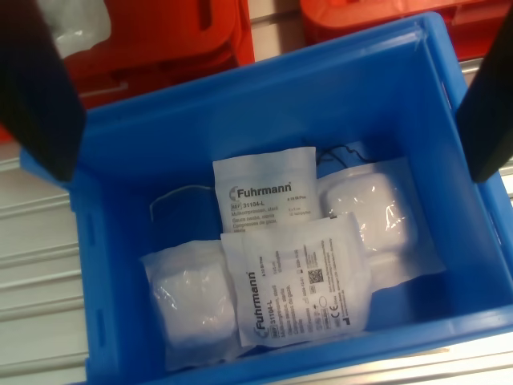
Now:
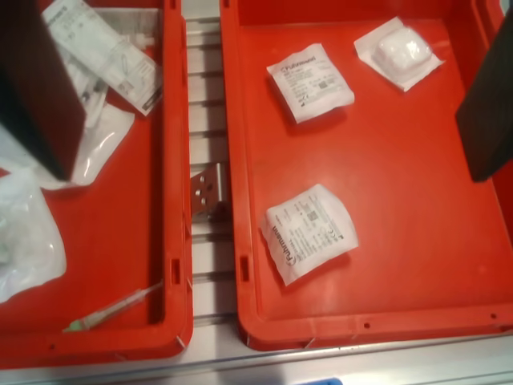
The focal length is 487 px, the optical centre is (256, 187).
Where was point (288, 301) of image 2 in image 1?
hidden
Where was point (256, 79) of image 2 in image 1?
out of view
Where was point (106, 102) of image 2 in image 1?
out of view
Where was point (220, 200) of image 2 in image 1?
out of view
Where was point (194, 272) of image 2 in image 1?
[252, 17]
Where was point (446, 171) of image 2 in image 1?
out of view
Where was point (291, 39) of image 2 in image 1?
out of view
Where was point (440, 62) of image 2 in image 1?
out of view
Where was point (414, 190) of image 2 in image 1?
out of view
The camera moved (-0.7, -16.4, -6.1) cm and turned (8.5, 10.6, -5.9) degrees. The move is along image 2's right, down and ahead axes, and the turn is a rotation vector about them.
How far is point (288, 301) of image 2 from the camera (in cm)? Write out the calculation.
In image 1: hidden, so can't triangulate
Depth by eye ~ 46.2 cm
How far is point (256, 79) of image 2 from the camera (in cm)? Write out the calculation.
In image 1: out of view, so can't triangulate
Depth by eye ~ 56.5 cm
